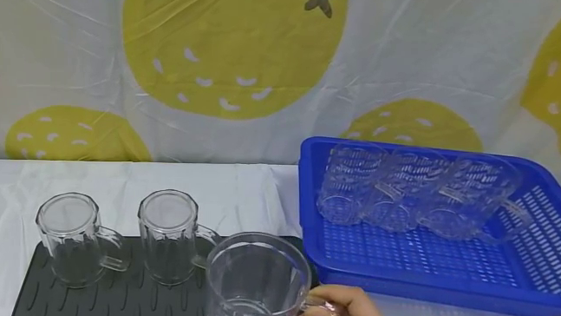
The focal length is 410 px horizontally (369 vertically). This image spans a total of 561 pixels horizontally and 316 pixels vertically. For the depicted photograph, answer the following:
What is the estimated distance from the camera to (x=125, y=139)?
2.287ft

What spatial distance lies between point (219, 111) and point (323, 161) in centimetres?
18.7

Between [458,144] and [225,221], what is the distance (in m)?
0.440

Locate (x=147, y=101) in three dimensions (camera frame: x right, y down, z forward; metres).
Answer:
(-0.217, -0.104, 0.645)

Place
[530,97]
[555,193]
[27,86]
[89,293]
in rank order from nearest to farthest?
[89,293], [27,86], [555,193], [530,97]

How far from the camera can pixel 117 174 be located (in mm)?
689

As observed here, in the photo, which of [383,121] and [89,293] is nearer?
[89,293]

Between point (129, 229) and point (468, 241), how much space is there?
1.643 ft

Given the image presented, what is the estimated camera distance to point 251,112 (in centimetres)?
68.4

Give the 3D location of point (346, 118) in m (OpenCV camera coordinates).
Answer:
(0.109, -0.076, 0.746)

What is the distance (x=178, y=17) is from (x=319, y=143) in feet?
0.981

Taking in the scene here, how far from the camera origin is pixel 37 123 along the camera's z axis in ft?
2.084

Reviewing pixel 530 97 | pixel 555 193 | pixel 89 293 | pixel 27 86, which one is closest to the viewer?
pixel 89 293

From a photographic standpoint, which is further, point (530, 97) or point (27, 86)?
point (530, 97)

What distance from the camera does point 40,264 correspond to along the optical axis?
1.707 feet

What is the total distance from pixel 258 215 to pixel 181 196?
0.624 ft

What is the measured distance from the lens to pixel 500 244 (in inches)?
27.23

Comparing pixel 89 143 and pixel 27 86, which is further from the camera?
pixel 89 143

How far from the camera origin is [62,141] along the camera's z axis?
2.192ft

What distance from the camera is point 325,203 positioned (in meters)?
0.684

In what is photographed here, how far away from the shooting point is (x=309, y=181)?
0.600m

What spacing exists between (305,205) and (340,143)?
0.138 metres

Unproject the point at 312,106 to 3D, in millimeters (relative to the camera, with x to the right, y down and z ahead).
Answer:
(50, -95, 702)
